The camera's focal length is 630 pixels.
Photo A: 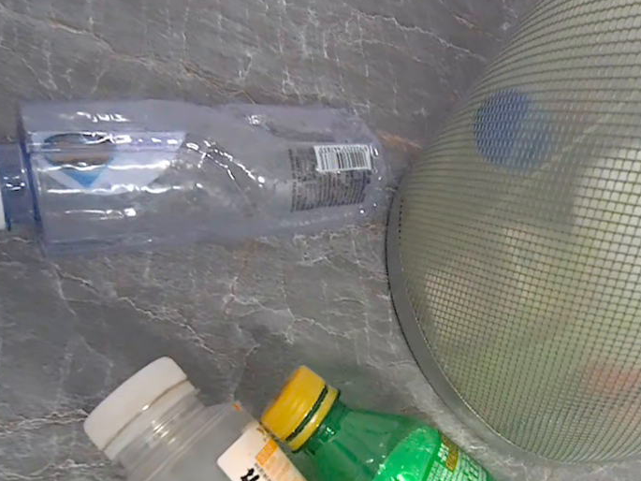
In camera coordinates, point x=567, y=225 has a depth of 24 cm.
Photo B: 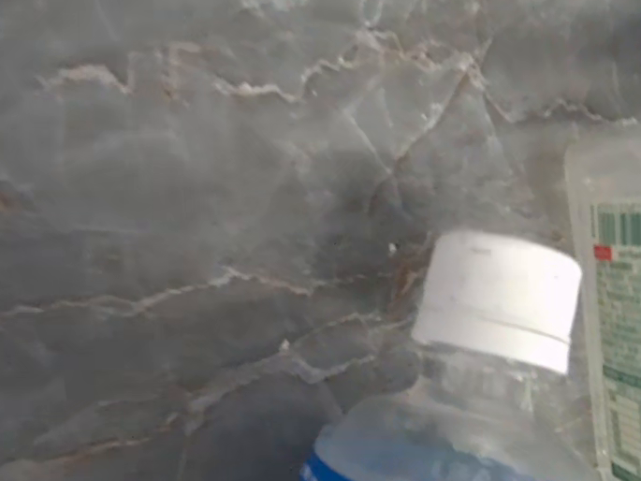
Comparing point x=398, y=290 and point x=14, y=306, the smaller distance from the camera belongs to point x=14, y=306.
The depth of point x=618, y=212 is 14 cm.
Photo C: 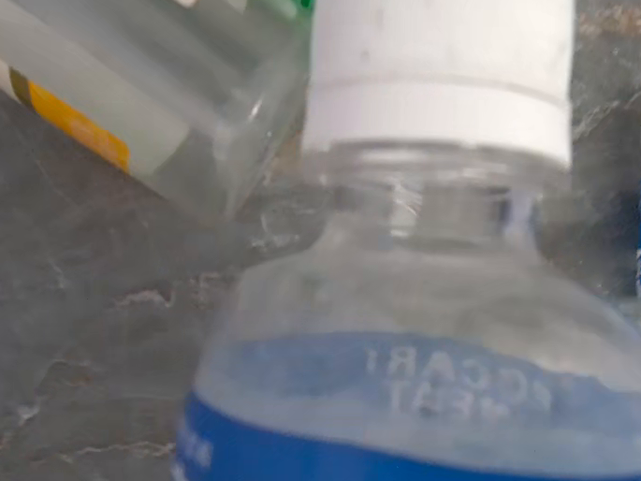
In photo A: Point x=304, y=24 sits 41 cm from the camera.
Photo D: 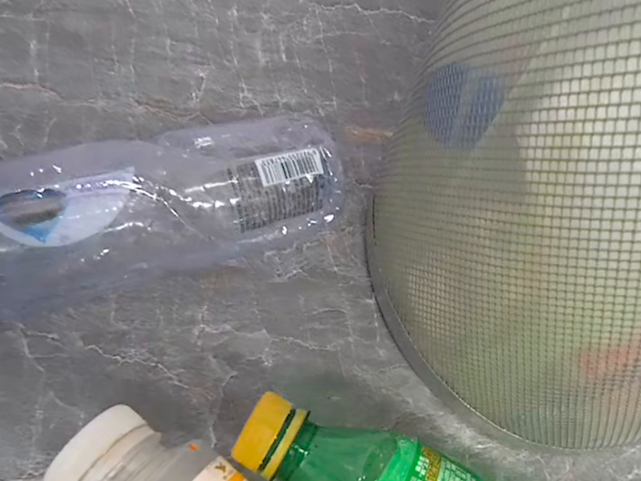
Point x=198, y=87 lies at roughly 37 cm from the camera.
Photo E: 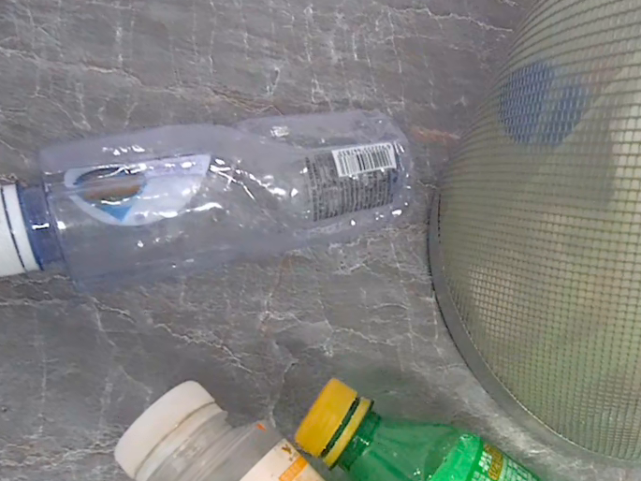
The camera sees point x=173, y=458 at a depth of 22 cm.
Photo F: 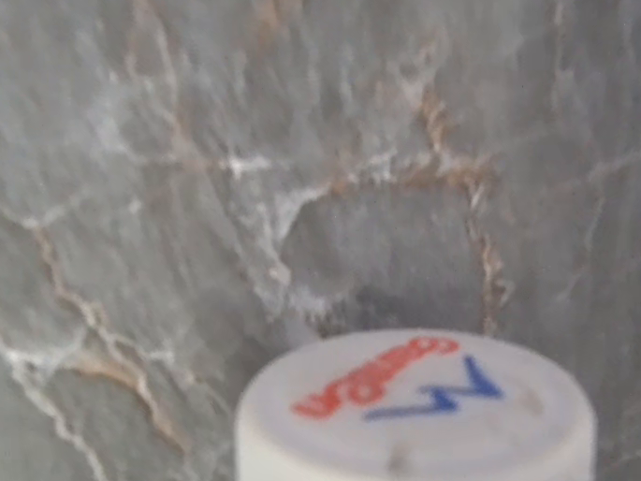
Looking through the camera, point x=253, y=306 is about 8 cm away.
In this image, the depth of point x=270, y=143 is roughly 8 cm.
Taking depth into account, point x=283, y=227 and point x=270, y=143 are 1 cm apart.
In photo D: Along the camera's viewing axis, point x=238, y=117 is 36 cm out.
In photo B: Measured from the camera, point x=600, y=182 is 14 cm away.
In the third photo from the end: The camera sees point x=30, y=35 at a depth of 36 cm.
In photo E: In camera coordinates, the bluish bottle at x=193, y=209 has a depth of 27 cm.
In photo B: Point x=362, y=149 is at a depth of 15 cm.
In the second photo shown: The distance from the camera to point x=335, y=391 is 15 cm.
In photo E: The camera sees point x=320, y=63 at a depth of 38 cm.
